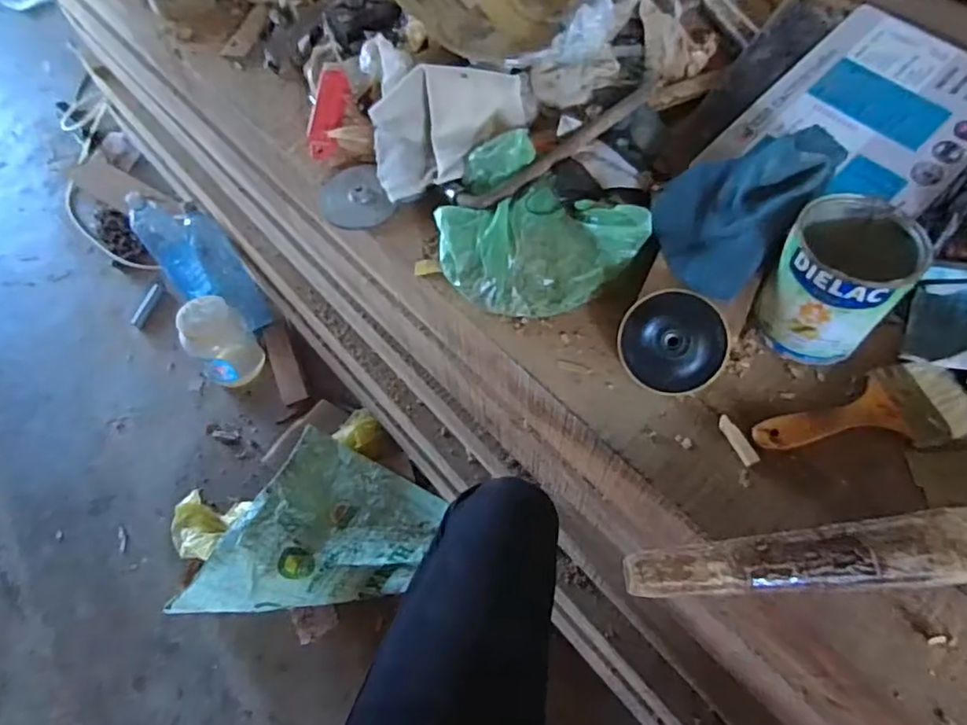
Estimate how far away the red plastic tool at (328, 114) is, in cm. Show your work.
Edge pixels: (339, 67), (317, 160)
True size parallel to the image plane ~ 11.4 cm
Apparent size = sqrt((339 - 317)**2 + (160 - 67)**2) = 96 px
Focal length ~ 590 px
Distance = focal length * true size / apparent size = 590 * 11.4 / 96 = 70.1 cm
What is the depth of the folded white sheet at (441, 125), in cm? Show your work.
Edge pixels: (383, 188), (521, 75)
True size parallel to the image plane ~ 19.2 cm
Apparent size = sqrt((521 - 383)**2 + (188 - 75)**2) = 178 px
Distance = focal length * true size / apparent size = 590 * 19.2 / 178 = 63.6 cm
